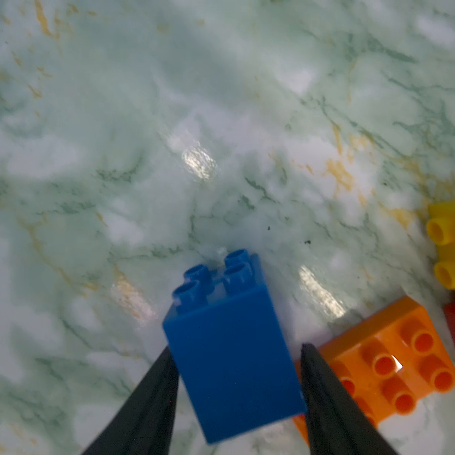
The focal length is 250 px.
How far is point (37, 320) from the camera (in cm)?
10.5
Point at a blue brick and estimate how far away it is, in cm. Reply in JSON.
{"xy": [231, 356], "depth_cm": 7.2}
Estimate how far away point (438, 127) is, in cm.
9.8
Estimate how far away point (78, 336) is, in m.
0.106
